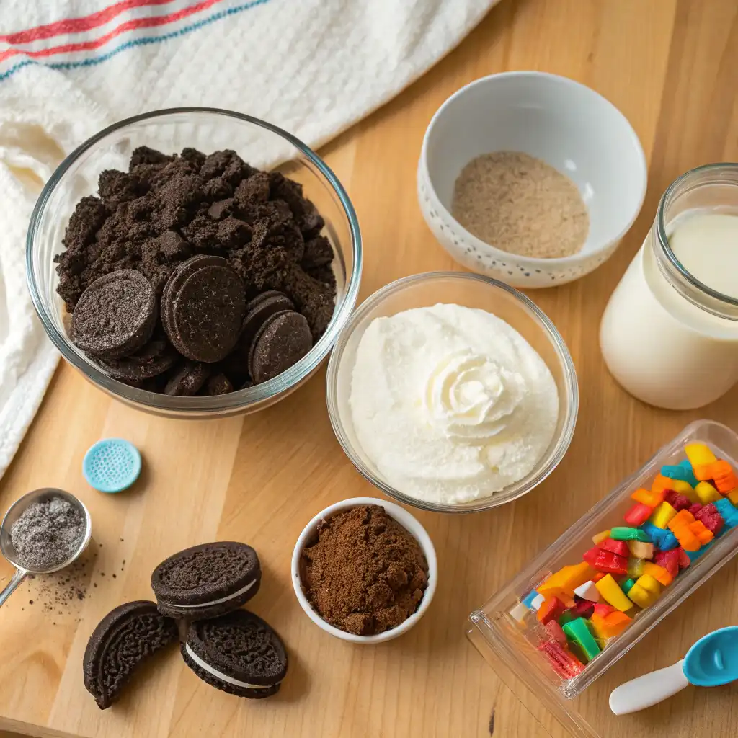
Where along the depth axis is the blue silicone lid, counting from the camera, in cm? 52.6 centimetres, roughly.
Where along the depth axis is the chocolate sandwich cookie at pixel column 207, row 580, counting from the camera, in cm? 49.5 centimetres, roughly.
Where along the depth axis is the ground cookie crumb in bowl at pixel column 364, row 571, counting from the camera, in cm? 49.0 centimetres, roughly.
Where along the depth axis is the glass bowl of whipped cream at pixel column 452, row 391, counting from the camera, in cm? 49.6 centimetres, roughly.
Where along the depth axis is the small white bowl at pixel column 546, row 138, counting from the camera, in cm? 57.7 centimetres, roughly.
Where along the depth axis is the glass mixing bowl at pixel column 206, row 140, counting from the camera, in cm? 56.1 centimetres, roughly.
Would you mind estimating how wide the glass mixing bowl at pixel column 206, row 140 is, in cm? I'd put it at 14.8 centimetres.
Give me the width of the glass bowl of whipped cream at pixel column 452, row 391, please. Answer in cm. I'd put it at 10.8 centimetres.
